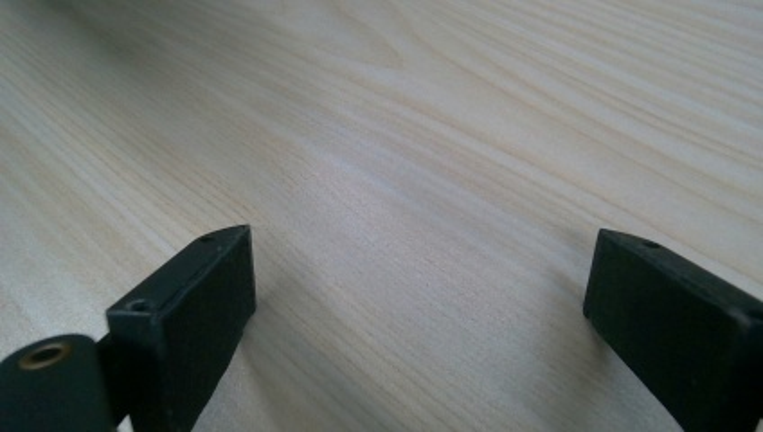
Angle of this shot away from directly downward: 28 deg
